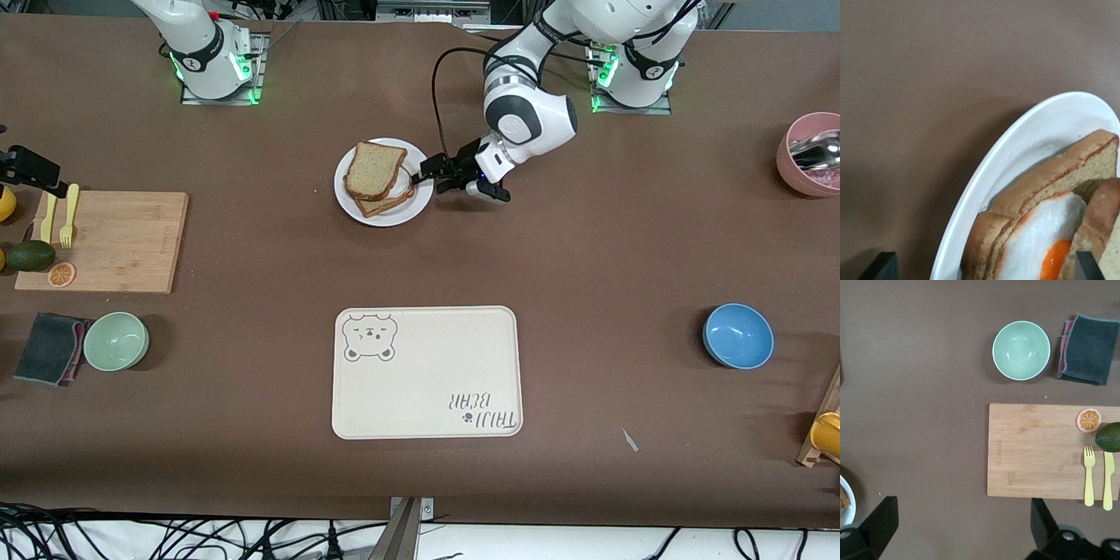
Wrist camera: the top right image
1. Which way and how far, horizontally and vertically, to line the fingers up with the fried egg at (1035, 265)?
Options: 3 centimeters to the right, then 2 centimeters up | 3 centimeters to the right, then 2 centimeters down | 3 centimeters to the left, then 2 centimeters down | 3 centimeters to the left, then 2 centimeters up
3 centimeters to the right, then 2 centimeters down
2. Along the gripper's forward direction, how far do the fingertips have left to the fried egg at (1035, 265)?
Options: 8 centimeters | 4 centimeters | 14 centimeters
4 centimeters
